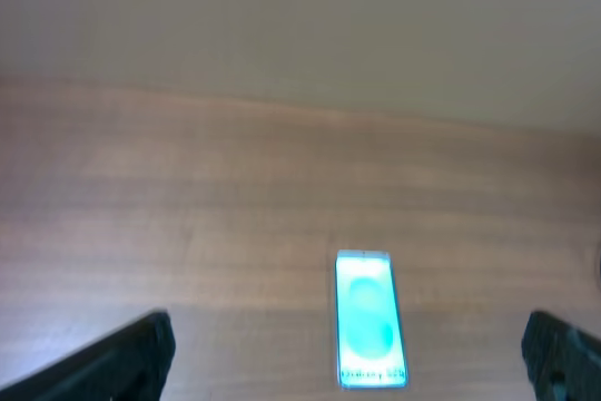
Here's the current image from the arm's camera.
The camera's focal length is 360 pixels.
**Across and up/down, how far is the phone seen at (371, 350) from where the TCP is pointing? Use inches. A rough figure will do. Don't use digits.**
Right by one inch, down by nine inches

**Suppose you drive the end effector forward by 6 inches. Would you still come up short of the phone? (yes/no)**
Yes

